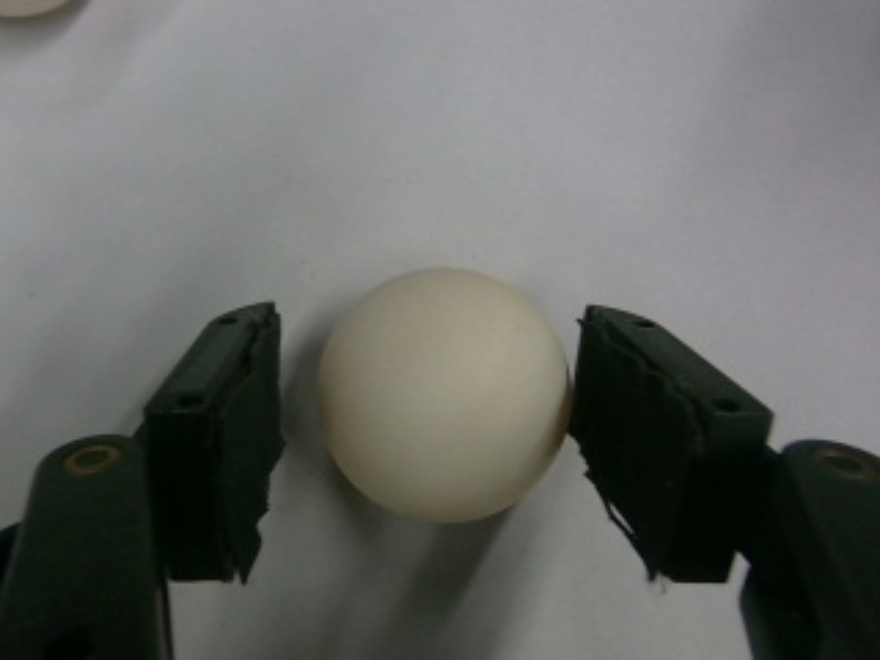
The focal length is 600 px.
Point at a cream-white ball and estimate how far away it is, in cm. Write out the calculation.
Location: (444, 389)
Endpoints: (445, 270), (445, 521)
Size in pixels = 521 - 270 = 251 px
Real size ≈ 3.7 cm
Distance = focal length × real size / size in pixels = 600 × 3.7 / 251 = 8.8 cm
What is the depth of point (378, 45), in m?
0.134
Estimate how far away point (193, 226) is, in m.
0.120
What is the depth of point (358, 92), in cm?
13.1
